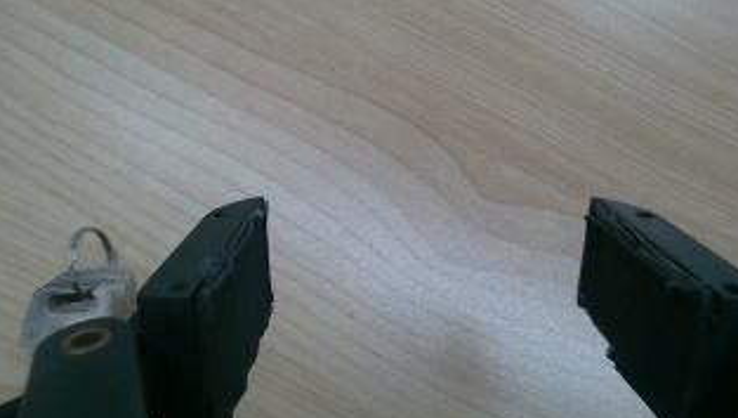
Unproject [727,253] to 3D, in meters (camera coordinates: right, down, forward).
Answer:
(0.115, 0.014, 0.161)

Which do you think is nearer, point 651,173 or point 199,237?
point 199,237

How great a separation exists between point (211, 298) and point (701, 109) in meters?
0.18

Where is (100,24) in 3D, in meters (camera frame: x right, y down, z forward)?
(-0.098, -0.067, 0.187)

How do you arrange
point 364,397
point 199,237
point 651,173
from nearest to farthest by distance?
point 199,237 → point 364,397 → point 651,173

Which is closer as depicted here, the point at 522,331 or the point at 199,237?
the point at 199,237

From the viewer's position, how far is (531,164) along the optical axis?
6.70 inches

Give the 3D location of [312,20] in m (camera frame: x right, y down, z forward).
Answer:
(-0.021, -0.070, 0.189)

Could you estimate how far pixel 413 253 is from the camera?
0.521ft

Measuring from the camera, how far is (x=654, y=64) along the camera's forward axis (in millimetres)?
185

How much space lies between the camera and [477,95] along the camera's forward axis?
0.18 metres

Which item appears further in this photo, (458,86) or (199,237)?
(458,86)

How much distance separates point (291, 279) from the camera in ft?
0.51

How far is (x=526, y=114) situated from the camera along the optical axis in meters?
0.18

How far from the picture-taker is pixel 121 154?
0.554ft

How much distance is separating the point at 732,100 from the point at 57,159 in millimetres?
234

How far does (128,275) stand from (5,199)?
5.0 centimetres

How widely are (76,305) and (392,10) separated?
0.469 feet

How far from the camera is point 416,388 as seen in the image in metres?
0.14

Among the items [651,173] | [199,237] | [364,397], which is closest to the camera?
[199,237]

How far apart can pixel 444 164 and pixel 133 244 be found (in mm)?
101

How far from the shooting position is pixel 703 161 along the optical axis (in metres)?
0.17
